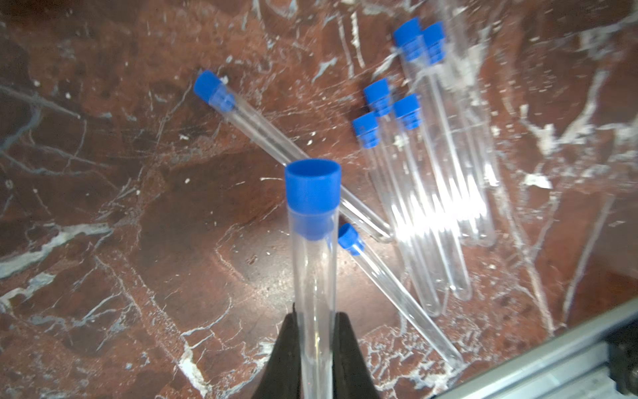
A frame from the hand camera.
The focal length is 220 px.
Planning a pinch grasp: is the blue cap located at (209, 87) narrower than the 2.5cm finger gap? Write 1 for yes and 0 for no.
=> 1
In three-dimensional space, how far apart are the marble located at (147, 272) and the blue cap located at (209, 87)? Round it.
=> My estimate is 12cm.
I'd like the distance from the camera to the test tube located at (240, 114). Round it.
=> It's 14cm away.
